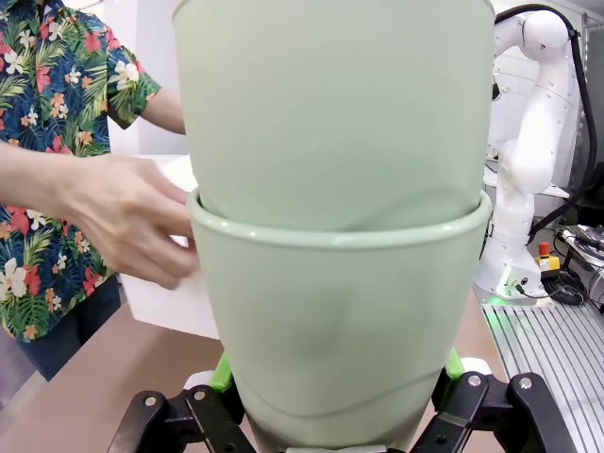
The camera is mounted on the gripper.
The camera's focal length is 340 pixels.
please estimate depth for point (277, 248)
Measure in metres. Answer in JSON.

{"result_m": 0.062}

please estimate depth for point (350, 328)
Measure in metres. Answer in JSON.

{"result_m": 0.068}

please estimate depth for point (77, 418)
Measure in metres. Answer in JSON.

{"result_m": 0.301}

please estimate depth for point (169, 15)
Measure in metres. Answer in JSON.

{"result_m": 1.767}

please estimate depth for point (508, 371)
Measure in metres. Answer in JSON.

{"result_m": 0.562}

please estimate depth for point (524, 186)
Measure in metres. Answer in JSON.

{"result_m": 0.674}

